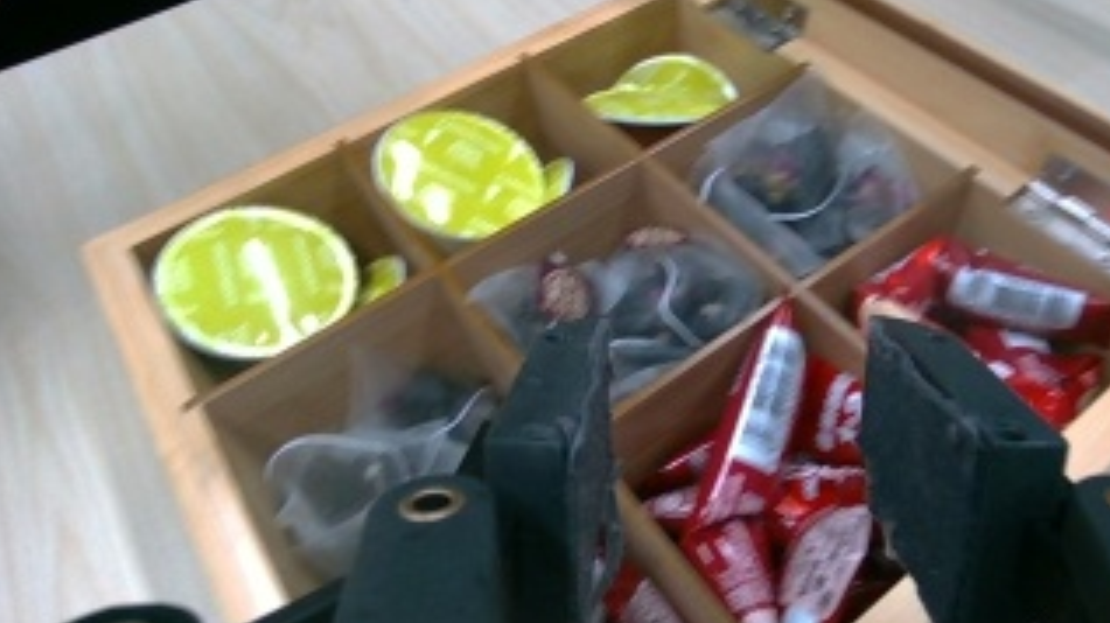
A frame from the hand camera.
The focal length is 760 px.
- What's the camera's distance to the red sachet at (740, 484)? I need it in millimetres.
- 174 mm
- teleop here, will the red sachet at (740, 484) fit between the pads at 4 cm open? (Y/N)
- Y
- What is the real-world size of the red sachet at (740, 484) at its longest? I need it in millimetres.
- 54 mm
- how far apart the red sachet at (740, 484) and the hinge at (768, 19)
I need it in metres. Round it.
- 0.18 m
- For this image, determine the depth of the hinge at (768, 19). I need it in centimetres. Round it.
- 27 cm
